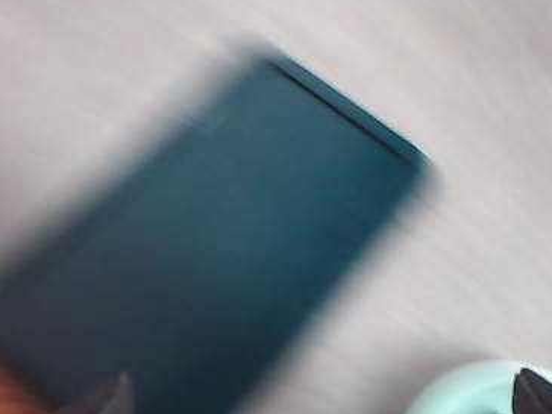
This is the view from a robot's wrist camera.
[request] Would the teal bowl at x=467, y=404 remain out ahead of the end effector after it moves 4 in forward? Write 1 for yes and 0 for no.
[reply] 1
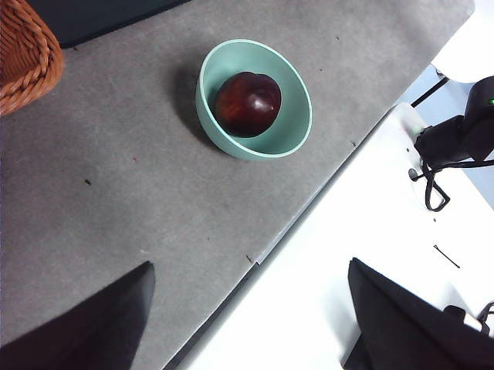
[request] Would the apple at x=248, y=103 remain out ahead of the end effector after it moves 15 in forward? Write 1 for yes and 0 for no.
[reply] 0
